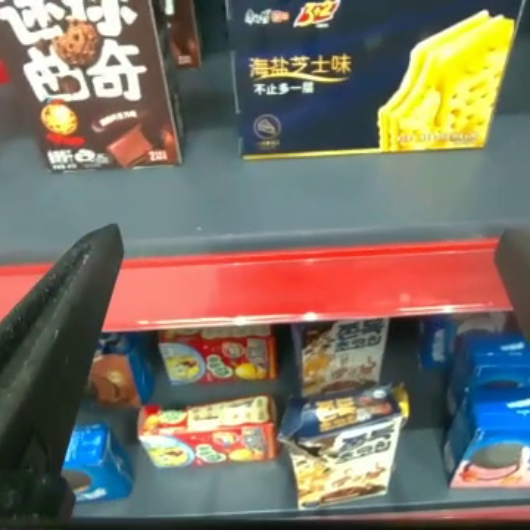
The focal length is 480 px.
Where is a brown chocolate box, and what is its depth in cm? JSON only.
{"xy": [83, 50], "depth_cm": 23.6}
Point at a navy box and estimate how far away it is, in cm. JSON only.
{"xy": [367, 75], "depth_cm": 26.9}
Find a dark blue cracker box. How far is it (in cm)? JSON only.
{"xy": [96, 470], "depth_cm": 47.8}
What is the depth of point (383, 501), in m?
0.518
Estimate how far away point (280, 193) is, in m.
0.276
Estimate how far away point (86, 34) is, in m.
0.230
